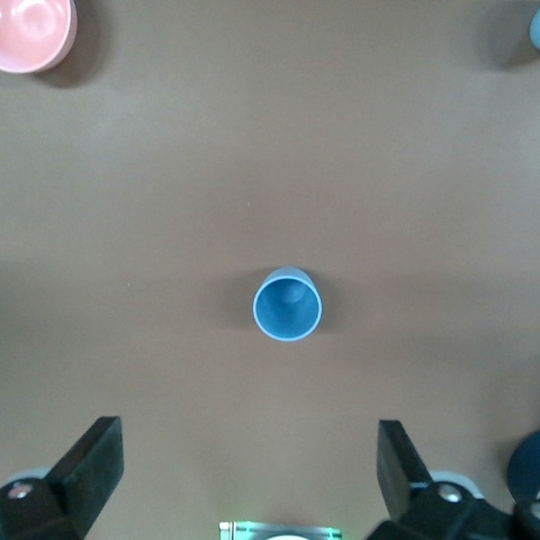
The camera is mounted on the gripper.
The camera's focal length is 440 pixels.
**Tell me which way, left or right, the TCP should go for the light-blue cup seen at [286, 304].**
right

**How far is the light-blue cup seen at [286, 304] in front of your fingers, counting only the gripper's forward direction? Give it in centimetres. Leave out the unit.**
42.6

